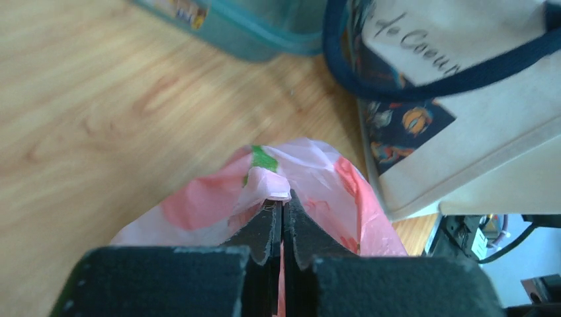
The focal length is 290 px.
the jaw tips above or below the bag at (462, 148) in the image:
below
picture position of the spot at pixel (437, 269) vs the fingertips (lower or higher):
lower
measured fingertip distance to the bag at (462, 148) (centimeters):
20.1
